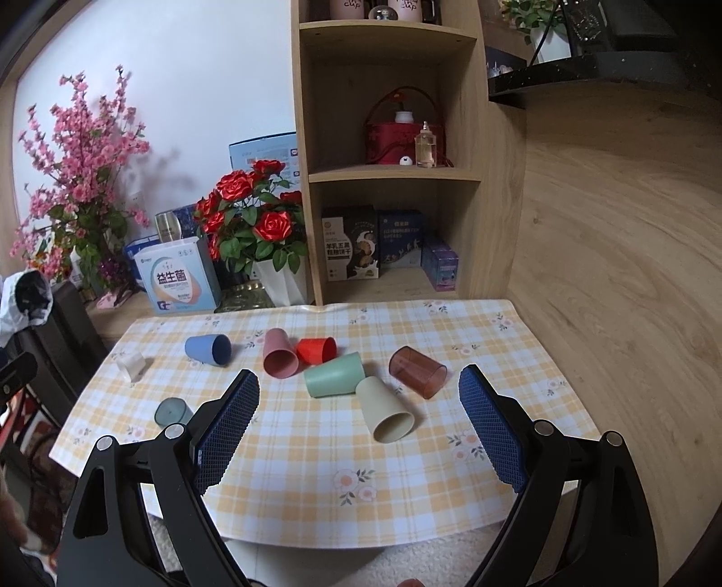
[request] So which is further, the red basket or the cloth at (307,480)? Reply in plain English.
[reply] It's the red basket.
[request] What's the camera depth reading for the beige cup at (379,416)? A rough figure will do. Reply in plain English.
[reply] It's about 38 cm away.
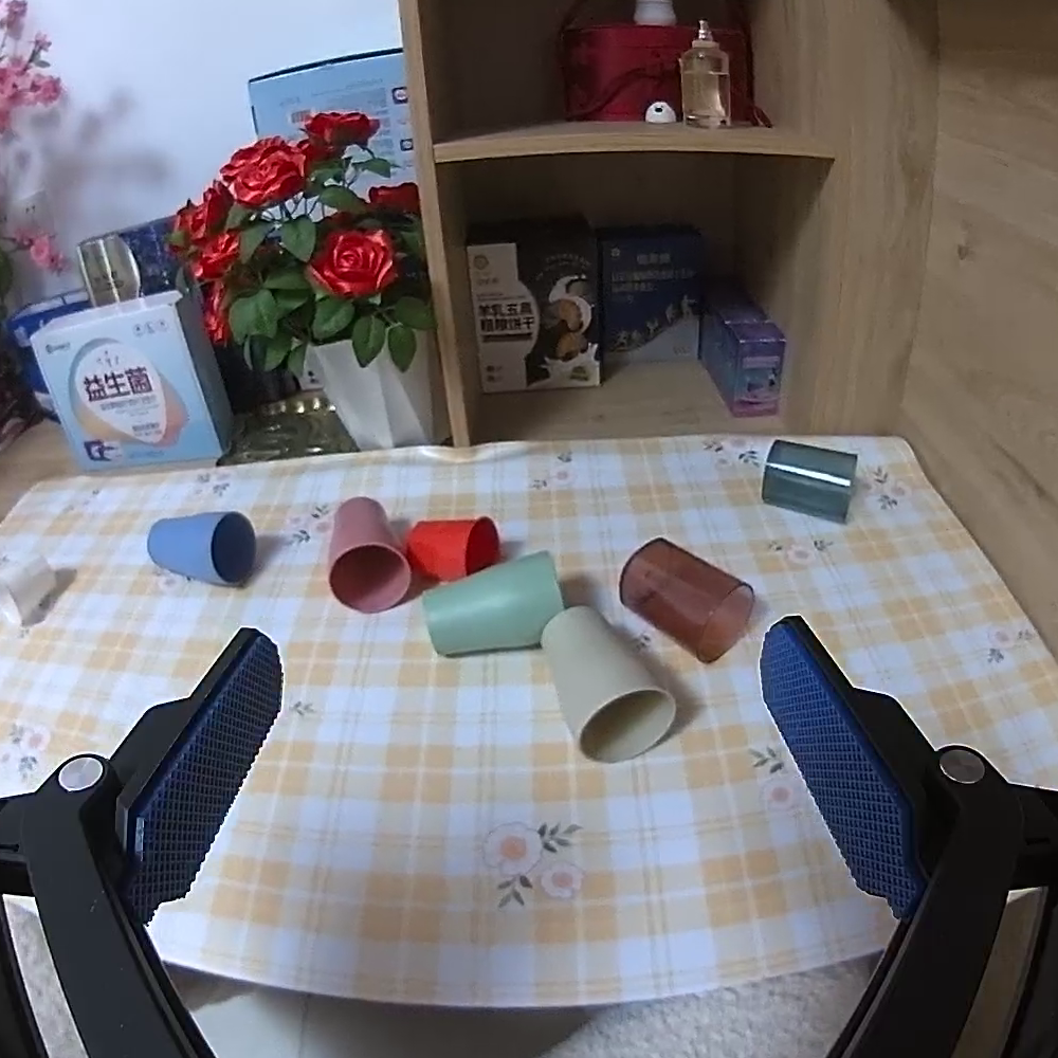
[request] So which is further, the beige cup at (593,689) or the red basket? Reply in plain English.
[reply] It's the red basket.
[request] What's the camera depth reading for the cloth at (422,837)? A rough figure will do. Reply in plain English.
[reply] It's about 38 cm away.
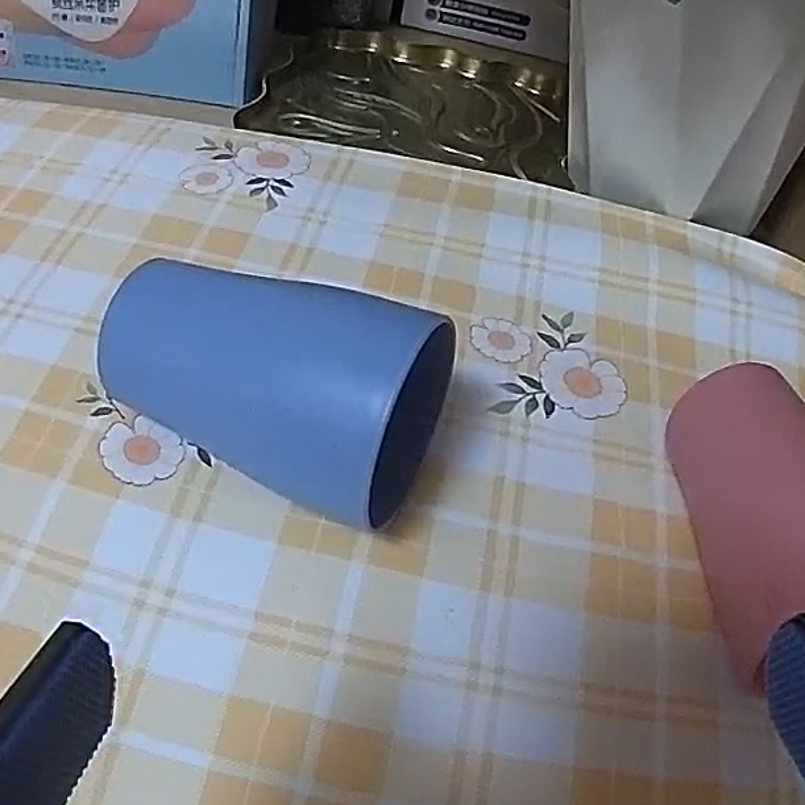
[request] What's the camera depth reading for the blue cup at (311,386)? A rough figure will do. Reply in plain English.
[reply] It's about 23 cm away.
